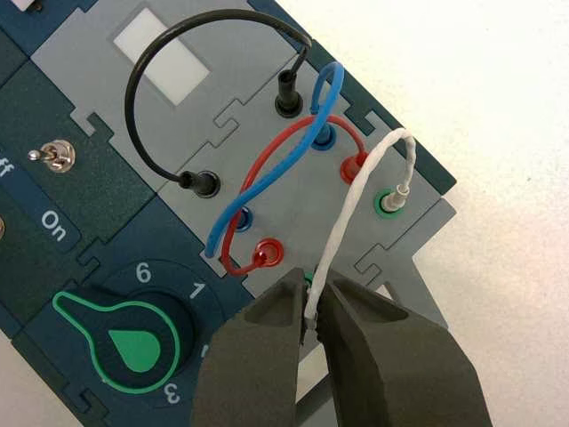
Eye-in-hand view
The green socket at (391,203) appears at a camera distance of 17.7cm.
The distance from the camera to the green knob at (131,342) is 17.0cm.
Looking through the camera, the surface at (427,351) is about 7.5cm away.
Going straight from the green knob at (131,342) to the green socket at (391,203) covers 13.5cm.
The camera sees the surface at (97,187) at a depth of 19.4cm.
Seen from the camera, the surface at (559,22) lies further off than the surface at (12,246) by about 5.9cm.
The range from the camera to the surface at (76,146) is 19.5cm.
